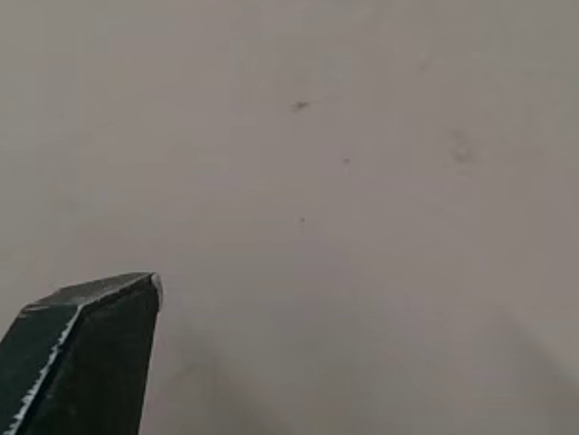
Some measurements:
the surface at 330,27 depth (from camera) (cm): 17.9
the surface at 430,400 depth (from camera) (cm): 12.8
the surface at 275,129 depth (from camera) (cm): 16.0
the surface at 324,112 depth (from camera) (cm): 16.5
